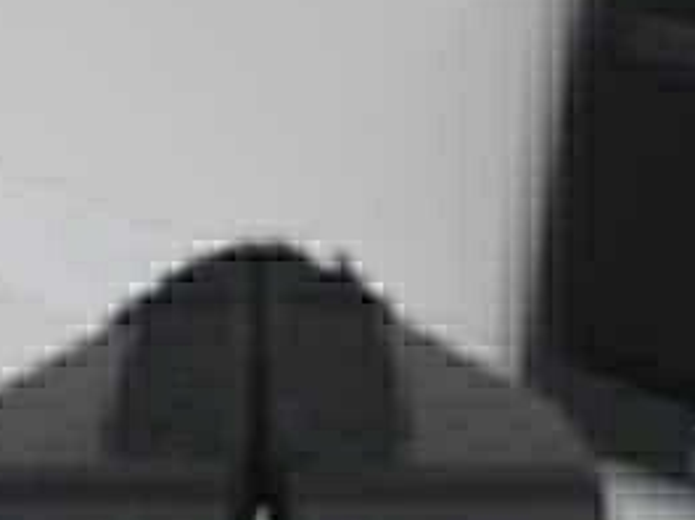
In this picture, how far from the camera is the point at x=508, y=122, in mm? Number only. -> 1025
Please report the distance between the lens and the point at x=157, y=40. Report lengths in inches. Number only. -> 45
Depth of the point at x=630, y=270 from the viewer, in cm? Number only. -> 83
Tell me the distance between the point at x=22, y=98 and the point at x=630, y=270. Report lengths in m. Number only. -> 0.54
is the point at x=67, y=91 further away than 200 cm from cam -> no
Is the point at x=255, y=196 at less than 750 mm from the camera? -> no
